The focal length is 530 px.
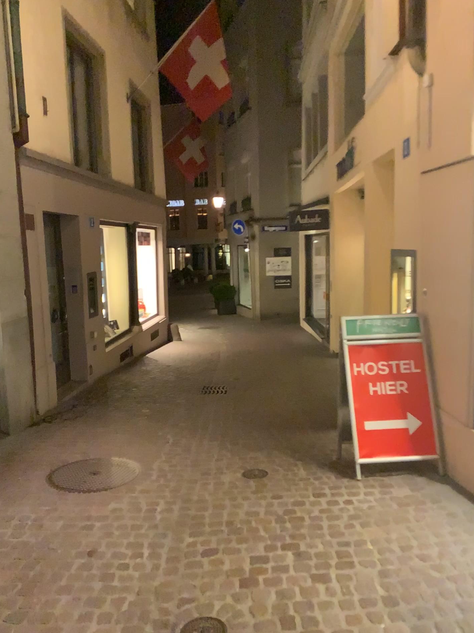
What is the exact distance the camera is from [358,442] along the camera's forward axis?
391 cm

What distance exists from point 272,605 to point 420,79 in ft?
11.7

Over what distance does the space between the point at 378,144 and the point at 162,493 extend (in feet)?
11.3

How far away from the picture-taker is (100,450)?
183 inches

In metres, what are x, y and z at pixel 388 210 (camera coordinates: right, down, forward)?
(1.39, -0.98, 4.86)

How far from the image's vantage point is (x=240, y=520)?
10.9 ft

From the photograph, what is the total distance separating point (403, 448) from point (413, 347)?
747mm

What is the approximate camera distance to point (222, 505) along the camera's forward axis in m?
3.54

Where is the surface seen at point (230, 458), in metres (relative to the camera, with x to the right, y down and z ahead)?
(-0.06, 1.19, 4.48)

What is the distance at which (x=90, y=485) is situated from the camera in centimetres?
390

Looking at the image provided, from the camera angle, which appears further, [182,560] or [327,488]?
[327,488]

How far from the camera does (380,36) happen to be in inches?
179

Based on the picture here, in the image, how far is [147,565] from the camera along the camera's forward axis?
2.84 metres

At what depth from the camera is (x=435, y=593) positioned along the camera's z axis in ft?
8.02

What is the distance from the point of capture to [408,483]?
376 cm

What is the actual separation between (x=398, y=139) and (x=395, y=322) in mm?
1529

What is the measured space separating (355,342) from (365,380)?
291 mm

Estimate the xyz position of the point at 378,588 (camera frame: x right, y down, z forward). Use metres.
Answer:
(0.66, 1.28, 2.51)

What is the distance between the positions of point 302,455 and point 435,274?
182 cm

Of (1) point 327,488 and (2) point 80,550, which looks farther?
(1) point 327,488
